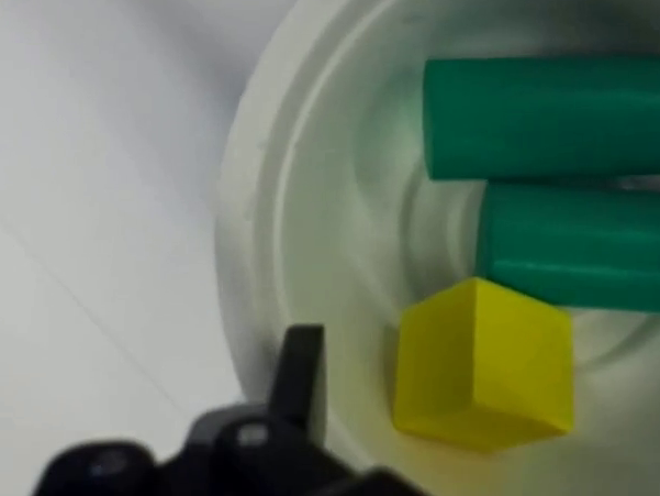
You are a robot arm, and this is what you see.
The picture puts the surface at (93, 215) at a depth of 8.8 inches.
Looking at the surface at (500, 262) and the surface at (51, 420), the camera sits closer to the surface at (500, 262).
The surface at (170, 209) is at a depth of 8.8 inches.
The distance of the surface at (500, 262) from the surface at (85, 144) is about 4.5 inches.
